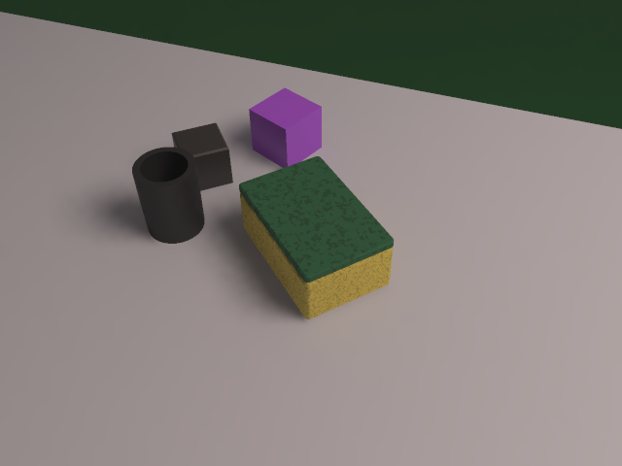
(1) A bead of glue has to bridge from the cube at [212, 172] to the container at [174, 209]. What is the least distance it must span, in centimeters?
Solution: 0.9 centimetres
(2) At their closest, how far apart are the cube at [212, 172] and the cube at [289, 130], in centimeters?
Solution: 2.5 centimetres
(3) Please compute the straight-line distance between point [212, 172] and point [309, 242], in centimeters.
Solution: 11.9 centimetres
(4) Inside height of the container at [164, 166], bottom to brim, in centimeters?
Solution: 4.7 centimetres
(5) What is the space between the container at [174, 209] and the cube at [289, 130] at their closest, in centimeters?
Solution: 7.1 centimetres
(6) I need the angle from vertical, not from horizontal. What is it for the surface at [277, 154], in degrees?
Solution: 0 degrees
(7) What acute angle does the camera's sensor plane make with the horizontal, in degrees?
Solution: 45 degrees
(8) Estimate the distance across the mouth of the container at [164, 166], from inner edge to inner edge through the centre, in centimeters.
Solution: 3.0 centimetres
